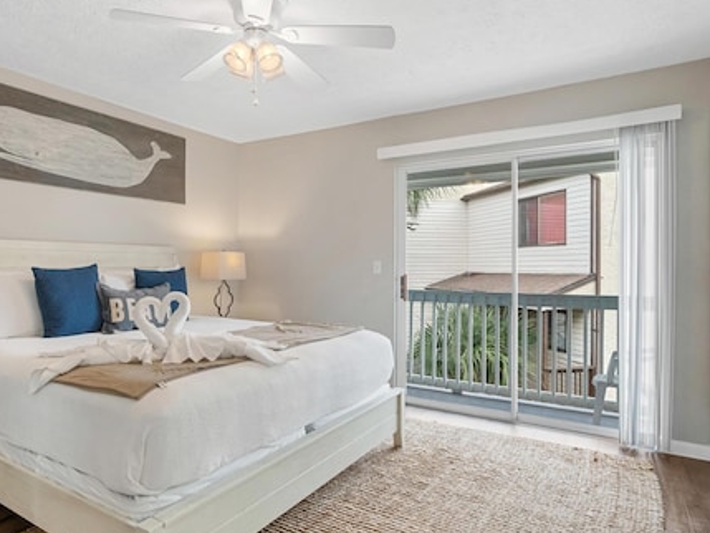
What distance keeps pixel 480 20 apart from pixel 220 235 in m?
2.98

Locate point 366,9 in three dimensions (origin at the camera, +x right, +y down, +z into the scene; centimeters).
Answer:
(4, -125, 246)

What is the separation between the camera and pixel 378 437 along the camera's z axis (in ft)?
9.30

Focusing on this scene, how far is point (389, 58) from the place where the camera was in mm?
3080

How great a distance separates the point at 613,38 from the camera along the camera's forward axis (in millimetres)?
2978

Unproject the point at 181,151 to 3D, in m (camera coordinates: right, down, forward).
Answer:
(-1.54, -1.01, 4.20)

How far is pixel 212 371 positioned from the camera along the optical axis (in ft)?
5.93

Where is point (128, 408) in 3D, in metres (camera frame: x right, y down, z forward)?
(-0.72, 0.45, 1.48)

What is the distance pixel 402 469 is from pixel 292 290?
2225mm

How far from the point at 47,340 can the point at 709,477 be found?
369cm

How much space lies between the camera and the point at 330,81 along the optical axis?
3.39 meters

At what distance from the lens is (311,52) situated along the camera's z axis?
297 centimetres

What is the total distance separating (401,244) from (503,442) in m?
1.70

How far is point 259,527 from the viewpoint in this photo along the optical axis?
1.84 m

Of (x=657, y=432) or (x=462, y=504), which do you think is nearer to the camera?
(x=462, y=504)

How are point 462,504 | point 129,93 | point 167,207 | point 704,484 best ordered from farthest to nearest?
point 167,207 > point 129,93 > point 704,484 > point 462,504

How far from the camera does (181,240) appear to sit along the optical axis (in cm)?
424

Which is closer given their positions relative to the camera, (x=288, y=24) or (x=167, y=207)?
(x=288, y=24)

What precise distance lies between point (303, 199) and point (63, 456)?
3301 millimetres

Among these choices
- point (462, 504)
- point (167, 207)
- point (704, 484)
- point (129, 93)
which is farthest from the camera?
point (167, 207)

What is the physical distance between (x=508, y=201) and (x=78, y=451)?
11.2ft

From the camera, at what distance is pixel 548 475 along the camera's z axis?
9.35 feet

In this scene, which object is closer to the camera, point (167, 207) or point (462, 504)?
point (462, 504)
